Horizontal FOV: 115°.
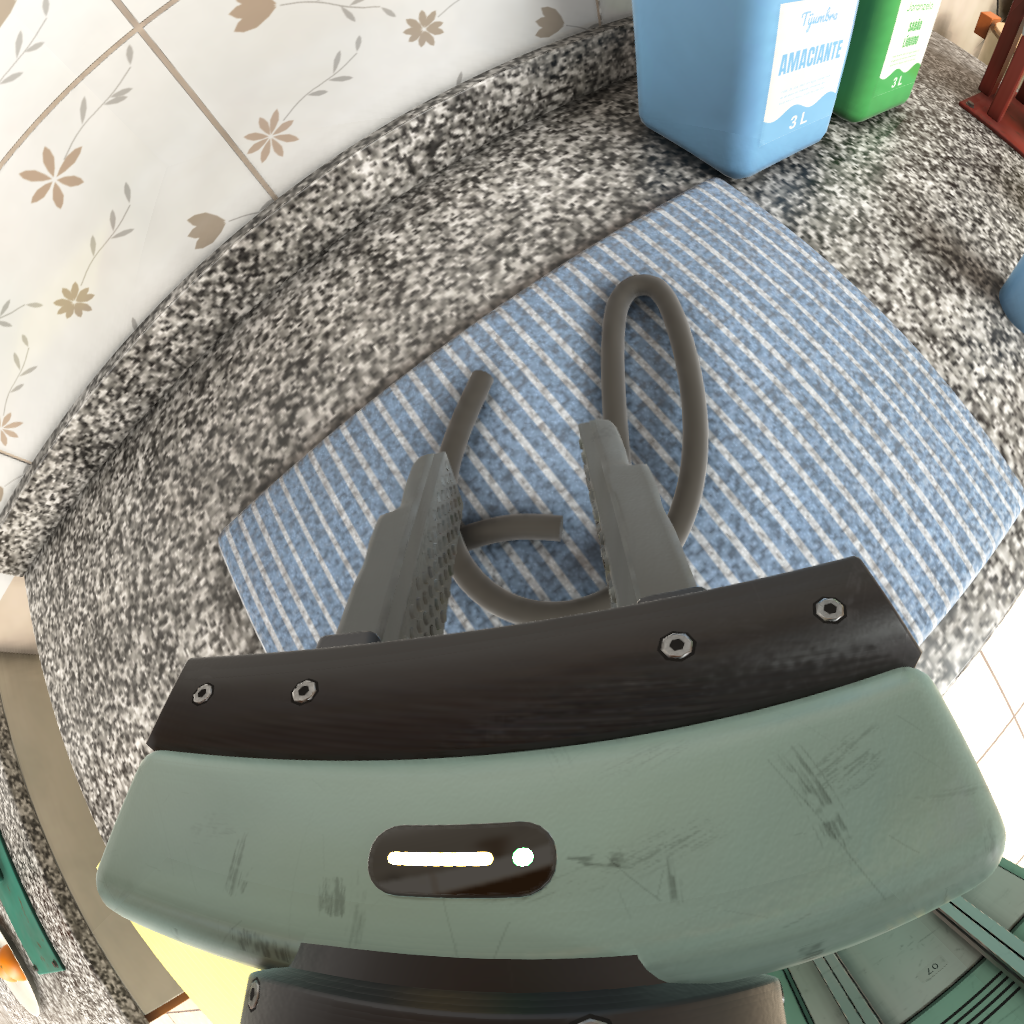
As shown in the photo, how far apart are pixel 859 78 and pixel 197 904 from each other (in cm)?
62.5

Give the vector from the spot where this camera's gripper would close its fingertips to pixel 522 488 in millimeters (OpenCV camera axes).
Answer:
(4, 1, 136)

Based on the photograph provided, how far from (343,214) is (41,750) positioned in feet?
2.65

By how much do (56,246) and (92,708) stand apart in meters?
0.41

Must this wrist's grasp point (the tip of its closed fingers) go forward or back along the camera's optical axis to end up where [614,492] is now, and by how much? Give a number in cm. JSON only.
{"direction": "back", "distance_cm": 4.3}

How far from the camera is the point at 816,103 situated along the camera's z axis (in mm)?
270

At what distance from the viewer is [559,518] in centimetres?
26.7

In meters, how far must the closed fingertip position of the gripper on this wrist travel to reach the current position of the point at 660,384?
0.17

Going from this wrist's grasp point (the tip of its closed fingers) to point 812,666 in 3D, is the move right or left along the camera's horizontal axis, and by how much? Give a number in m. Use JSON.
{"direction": "right", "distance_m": 0.033}

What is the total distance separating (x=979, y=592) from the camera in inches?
9.24

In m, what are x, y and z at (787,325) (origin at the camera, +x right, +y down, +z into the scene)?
(0.175, -0.119, 0.278)

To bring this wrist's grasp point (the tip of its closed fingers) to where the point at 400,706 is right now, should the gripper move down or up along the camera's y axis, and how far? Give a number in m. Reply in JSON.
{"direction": "down", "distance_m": 0.038}

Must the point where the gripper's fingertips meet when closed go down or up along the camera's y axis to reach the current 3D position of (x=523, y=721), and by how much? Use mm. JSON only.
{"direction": "down", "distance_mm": 38}

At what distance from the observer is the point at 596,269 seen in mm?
313

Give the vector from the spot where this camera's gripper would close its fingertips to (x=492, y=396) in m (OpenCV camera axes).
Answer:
(-0.014, -0.056, 0.154)

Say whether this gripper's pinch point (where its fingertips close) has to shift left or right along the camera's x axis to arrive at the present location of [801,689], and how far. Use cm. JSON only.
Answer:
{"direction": "right", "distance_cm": 3.0}

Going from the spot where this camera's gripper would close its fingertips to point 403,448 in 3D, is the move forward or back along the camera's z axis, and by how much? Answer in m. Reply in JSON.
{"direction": "forward", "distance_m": 0.158}

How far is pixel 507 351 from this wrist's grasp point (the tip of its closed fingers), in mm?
181

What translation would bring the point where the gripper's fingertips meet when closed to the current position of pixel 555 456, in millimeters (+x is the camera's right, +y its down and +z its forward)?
(23, -18, 137)

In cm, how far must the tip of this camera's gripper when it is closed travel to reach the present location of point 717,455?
16.4
